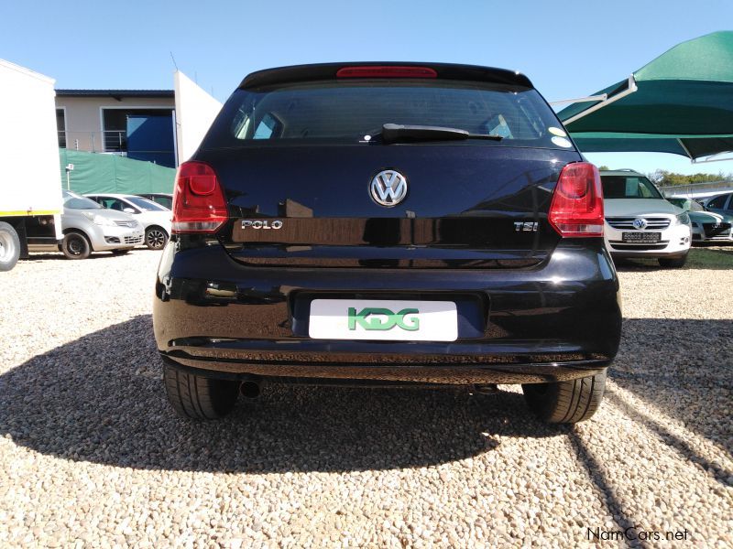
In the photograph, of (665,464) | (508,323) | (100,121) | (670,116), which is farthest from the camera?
(100,121)

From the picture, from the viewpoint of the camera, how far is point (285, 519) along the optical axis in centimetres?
171

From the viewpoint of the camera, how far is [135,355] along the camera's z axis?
3.54 metres

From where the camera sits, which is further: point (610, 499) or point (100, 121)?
point (100, 121)

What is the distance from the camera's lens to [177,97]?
5.21m

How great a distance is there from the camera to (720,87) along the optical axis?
8617 millimetres

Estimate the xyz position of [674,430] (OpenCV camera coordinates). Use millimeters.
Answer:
(1426, 723, 2400)

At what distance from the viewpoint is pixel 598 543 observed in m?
1.61

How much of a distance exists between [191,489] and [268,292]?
79cm

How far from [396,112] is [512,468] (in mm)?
1468

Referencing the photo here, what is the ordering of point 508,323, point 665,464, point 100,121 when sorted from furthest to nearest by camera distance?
point 100,121
point 665,464
point 508,323

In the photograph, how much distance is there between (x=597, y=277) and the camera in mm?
1824

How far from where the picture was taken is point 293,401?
2.69 meters

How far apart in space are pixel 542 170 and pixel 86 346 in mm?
3435

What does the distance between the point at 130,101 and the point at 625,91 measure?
2574cm

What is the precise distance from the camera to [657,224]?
8.12 metres

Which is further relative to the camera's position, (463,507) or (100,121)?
(100,121)

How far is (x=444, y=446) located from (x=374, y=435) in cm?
31

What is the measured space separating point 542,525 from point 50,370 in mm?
2997

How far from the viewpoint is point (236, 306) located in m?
1.78

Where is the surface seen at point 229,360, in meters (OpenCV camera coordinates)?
(-0.48, 0.30, 1.81)

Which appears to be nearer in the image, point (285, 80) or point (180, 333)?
point (180, 333)

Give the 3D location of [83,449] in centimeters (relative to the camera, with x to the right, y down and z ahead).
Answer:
(-119, 74, 219)
